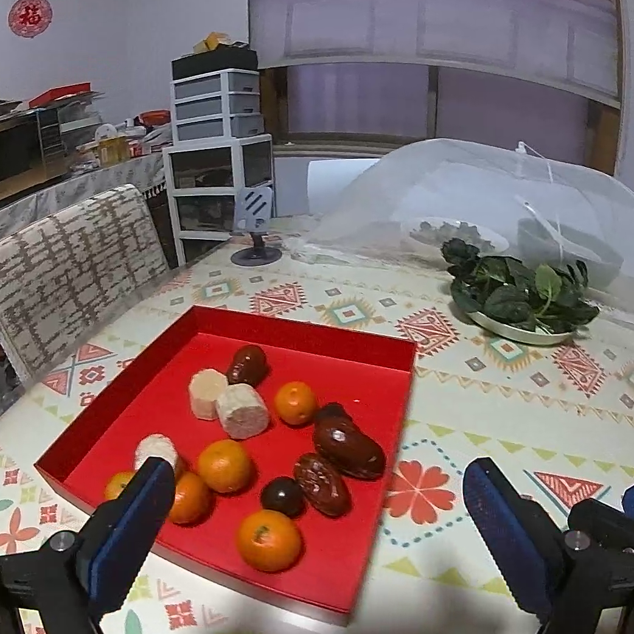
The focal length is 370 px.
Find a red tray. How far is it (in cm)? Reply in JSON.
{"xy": [356, 370], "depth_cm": 34.0}
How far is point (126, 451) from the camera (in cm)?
26.1
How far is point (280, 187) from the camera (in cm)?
159.9
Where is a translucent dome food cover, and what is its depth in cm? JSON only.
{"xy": [532, 209], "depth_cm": 51.2}
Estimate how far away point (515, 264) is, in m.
0.39
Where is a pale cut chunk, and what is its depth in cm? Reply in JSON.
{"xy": [241, 412], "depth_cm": 26.1}
